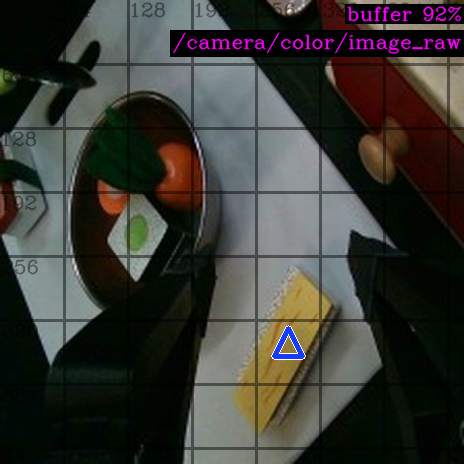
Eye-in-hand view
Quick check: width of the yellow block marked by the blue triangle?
3.3 centimetres

